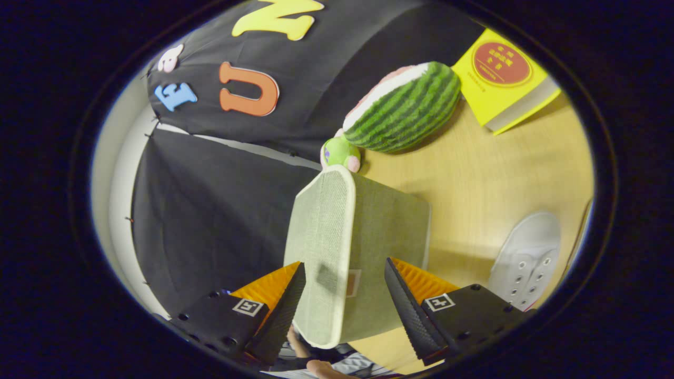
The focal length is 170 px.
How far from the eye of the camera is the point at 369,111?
25.3 cm

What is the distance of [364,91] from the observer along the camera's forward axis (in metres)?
0.45

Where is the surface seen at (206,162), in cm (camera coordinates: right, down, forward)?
(-82.6, -20.4, 76.5)

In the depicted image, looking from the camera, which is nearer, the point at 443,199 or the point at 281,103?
the point at 443,199

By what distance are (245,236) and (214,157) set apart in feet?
1.91

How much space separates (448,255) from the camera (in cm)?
19.4

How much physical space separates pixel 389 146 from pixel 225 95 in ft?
2.38

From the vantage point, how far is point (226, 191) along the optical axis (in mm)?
831

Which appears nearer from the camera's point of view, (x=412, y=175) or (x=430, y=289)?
(x=430, y=289)

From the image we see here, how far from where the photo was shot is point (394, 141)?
295mm

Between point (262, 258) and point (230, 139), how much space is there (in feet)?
2.86

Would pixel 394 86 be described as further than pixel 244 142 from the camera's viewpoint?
No

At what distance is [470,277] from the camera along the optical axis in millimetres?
145

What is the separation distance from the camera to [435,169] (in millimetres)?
263

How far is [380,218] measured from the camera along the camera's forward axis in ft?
0.56

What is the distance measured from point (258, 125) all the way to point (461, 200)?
0.85m

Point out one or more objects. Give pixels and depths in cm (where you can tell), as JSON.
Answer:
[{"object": "striped watermelon plush", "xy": [408, 108], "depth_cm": 21.6}, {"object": "yellow book", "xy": [501, 79]}, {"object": "cream-trimmed lid", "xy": [321, 221]}, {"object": "grey-green fabric storage box", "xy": [389, 226], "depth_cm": 17.8}, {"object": "small green toy", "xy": [339, 152], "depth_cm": 44.7}, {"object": "wooden table", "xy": [505, 168]}]

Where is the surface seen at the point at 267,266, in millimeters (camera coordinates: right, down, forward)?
(-479, 552, 909)
